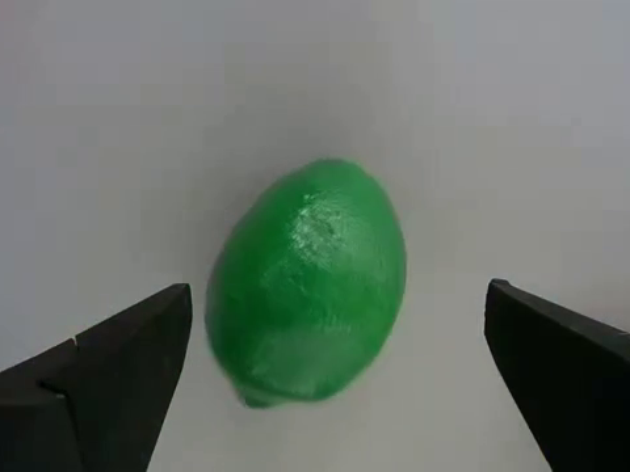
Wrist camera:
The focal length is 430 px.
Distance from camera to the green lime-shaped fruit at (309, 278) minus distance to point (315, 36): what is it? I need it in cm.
-2.5 cm

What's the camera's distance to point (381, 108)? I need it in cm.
16.9 cm

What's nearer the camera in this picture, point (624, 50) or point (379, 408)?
point (624, 50)

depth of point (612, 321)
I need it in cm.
20.1 cm

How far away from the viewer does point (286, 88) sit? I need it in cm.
16.5 cm

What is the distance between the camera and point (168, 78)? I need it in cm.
16.2 cm

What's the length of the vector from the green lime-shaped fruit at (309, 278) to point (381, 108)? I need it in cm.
7.8 cm

